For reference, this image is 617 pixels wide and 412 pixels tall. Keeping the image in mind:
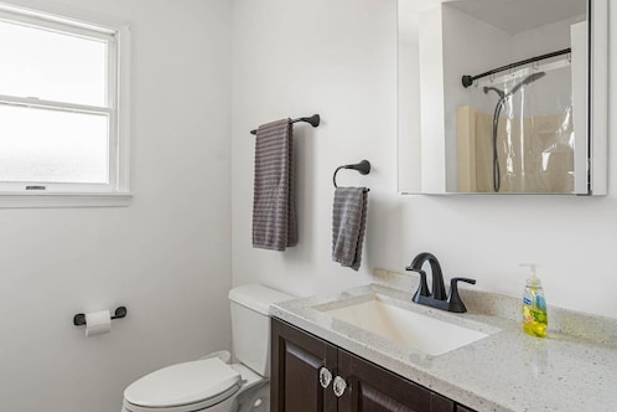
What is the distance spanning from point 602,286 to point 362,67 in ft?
3.55

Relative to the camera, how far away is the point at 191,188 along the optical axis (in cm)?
224

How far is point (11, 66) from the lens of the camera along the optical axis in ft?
5.85

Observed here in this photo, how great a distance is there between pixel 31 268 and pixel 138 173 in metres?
0.69

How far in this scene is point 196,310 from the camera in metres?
2.24

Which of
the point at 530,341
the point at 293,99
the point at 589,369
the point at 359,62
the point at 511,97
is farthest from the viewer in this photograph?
the point at 293,99

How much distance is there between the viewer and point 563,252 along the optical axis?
102 centimetres

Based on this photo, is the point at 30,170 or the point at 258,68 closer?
the point at 30,170

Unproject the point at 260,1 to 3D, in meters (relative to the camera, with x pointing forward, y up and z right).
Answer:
(2.17, 1.14, -0.27)

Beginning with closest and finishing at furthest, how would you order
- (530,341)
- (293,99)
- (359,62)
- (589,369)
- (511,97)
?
(589,369)
(530,341)
(511,97)
(359,62)
(293,99)

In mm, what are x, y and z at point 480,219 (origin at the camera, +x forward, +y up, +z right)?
(1199, -42, 525)

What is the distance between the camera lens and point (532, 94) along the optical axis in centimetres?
109

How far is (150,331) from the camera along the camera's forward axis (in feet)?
6.81

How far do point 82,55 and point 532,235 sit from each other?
2210mm

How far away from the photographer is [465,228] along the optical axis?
4.05ft

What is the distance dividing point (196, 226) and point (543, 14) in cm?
187

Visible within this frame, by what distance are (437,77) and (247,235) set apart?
139cm

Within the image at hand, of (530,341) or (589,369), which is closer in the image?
(589,369)

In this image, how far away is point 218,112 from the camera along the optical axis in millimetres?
2356

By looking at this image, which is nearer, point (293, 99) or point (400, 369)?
point (400, 369)

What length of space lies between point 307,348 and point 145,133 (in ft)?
5.17

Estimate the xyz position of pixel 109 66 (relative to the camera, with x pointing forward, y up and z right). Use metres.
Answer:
(2.03, 0.76, -1.08)

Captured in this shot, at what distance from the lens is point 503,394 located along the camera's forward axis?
0.69 m
